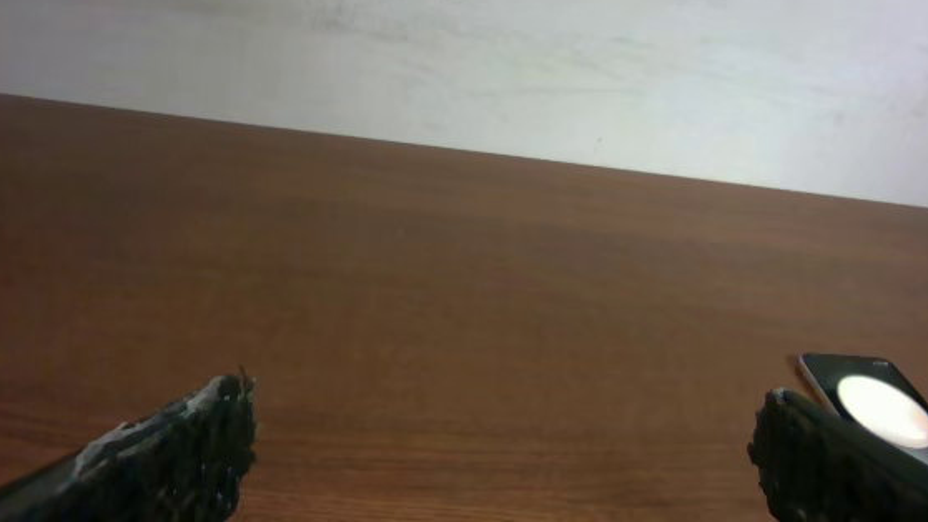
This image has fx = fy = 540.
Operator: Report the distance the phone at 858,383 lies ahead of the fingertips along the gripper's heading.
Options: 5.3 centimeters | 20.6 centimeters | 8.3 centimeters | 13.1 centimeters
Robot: 20.6 centimeters
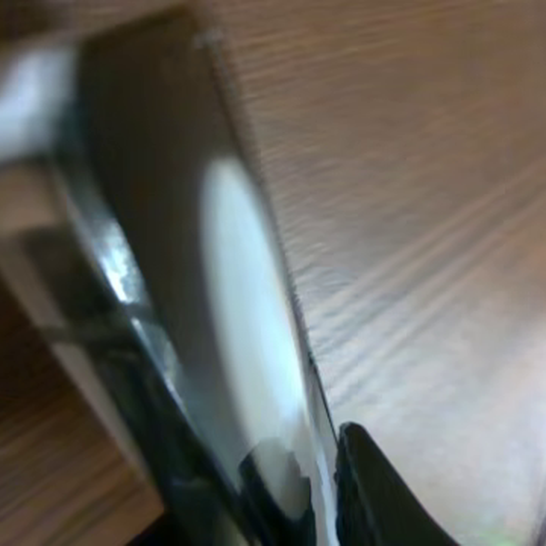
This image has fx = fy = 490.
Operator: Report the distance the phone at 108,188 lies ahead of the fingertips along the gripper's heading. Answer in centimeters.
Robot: 1.4 centimeters
